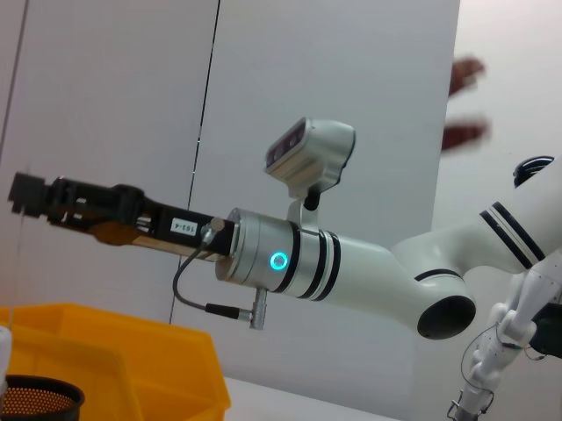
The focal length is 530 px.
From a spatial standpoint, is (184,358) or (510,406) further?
(510,406)

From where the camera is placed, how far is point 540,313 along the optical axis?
170.5cm

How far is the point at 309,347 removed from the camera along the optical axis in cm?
83.3

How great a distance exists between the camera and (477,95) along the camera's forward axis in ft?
7.691

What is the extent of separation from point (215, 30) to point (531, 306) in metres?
1.316

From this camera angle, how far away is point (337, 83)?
2.822 ft

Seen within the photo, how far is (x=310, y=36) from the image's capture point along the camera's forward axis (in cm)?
87.5

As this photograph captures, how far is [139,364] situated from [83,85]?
18.49 inches

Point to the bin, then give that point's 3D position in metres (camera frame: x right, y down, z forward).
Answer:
(115, 360), at (-0.120, 0.111, 0.407)

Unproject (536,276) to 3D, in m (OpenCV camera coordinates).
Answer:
(0.810, 0.198, 1.673)

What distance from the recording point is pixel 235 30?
901mm

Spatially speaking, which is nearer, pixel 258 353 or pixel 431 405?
pixel 258 353

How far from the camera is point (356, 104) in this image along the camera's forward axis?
0.851 meters

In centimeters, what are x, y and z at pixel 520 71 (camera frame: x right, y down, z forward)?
(105.0, -60.8, 231.6)

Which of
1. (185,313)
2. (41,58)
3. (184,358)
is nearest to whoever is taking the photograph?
(184,358)

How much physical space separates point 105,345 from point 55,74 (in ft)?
1.443

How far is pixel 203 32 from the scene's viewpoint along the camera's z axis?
0.883 metres

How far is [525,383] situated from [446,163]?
1015mm
